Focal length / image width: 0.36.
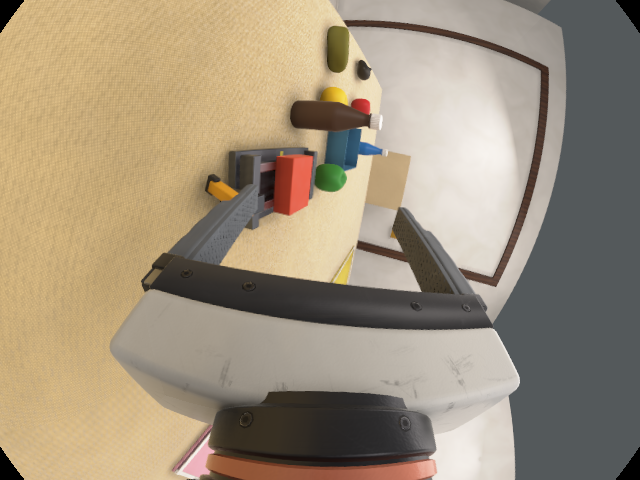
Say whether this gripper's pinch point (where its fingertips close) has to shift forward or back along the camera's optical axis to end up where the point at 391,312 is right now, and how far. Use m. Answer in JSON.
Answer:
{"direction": "back", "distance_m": 0.135}

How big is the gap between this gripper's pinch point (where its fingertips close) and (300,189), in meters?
0.17

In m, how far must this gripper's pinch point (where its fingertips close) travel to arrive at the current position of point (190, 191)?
0.16

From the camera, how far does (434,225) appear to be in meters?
2.25

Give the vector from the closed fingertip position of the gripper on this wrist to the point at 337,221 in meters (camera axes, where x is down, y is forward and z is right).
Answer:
(-0.042, 0.688, 0.061)

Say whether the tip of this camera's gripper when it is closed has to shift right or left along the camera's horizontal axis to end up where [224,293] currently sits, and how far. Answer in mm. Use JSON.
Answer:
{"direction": "left", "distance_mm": 37}

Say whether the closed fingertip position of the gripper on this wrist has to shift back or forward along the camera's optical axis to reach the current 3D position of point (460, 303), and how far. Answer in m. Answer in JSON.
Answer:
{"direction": "back", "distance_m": 0.128}

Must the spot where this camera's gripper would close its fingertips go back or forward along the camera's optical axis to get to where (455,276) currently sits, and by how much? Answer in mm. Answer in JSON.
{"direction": "back", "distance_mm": 93}

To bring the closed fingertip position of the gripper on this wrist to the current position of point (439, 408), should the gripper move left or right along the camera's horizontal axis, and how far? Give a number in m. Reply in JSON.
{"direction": "right", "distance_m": 0.024}

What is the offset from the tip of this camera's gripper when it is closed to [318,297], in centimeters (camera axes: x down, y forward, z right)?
(4.9, -13.3, -0.7)

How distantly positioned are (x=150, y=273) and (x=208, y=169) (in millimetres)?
199

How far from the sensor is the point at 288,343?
5.5 centimetres

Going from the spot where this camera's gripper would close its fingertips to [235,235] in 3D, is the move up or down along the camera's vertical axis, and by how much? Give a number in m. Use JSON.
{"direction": "down", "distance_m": 0.027}

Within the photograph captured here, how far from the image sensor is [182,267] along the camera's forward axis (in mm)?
74

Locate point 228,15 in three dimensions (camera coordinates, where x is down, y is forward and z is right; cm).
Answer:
(-26.6, 16.2, -10.8)

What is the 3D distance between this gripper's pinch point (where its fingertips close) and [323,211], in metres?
0.49

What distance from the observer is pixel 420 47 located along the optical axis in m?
1.58

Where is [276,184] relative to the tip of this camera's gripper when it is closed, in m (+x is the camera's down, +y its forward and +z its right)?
(-0.055, 0.133, -0.073)

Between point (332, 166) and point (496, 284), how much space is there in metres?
2.71

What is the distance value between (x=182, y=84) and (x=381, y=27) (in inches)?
104.31
